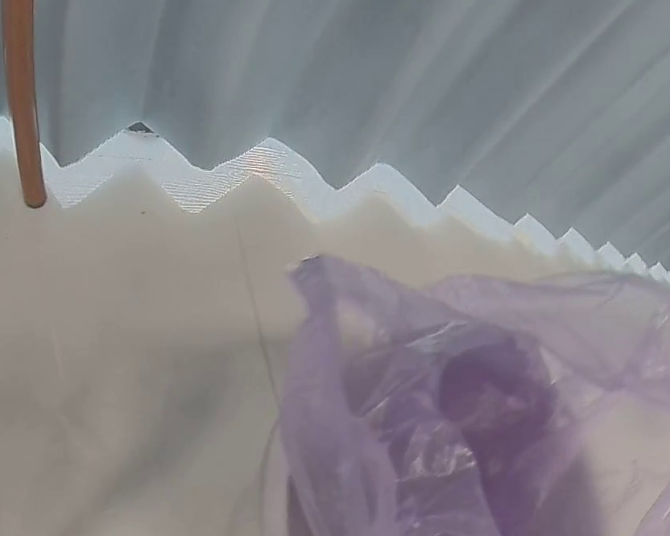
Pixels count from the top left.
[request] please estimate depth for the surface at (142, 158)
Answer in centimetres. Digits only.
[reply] 57.0
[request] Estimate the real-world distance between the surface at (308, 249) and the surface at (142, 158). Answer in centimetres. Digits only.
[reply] 26.8
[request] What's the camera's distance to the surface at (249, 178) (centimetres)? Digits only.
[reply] 63.6
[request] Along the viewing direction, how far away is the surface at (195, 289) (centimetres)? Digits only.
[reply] 46.8
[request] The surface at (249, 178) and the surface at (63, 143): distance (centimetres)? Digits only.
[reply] 26.5
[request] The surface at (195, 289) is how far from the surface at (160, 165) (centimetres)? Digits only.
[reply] 21.7
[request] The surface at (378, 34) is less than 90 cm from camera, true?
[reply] Yes.
